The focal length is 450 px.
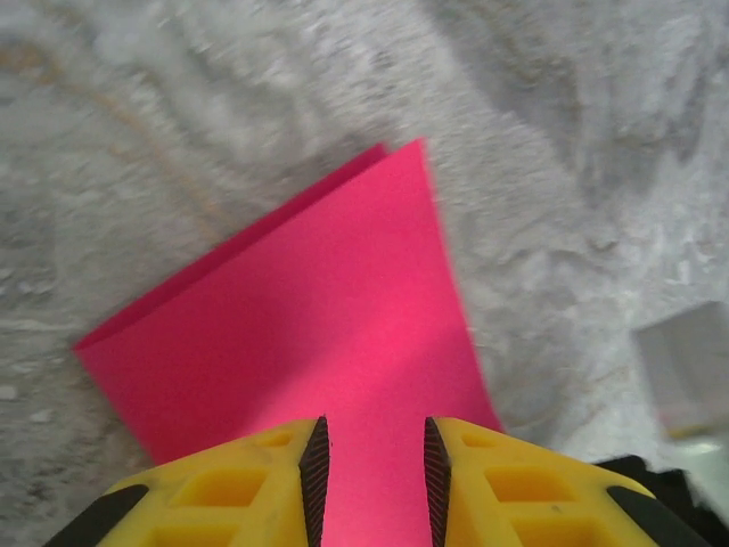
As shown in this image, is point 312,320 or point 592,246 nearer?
point 312,320

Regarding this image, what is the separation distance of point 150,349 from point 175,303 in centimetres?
1.0

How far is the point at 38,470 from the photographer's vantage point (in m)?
0.077

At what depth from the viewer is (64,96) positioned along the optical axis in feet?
0.255

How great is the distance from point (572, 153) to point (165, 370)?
19.7 centimetres

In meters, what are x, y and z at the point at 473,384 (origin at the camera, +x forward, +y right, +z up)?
(0.163, 0.038, -0.040)

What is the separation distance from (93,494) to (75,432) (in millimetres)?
13

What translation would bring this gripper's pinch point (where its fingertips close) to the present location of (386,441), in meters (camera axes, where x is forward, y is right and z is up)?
(0.040, 0.004, -0.015)

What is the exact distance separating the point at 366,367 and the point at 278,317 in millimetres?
32

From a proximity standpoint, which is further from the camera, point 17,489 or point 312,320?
point 312,320

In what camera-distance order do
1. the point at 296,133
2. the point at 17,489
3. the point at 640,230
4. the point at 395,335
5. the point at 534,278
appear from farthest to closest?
1. the point at 640,230
2. the point at 534,278
3. the point at 395,335
4. the point at 296,133
5. the point at 17,489

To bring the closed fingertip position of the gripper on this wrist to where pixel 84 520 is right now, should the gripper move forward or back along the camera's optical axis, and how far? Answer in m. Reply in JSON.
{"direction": "back", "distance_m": 0.038}

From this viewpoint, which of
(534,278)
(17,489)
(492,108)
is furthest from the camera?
(534,278)

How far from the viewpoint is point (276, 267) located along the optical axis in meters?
0.107

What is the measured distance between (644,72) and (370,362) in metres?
0.266

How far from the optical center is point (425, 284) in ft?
0.467

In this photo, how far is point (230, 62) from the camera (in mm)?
97

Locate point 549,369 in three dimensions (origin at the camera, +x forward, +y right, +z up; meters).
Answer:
(0.202, 0.082, -0.043)

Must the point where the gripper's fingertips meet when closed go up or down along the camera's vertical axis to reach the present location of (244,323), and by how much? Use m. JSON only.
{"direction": "up", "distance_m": 0.024}

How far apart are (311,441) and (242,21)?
90 mm

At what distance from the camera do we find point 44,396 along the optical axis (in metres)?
0.078

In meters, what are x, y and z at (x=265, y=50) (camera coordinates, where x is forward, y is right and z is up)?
(0.103, -0.024, 0.052)

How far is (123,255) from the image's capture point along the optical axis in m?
0.085

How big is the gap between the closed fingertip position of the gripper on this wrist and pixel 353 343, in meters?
0.035

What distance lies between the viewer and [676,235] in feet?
1.077

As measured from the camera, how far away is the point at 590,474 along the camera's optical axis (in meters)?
0.065
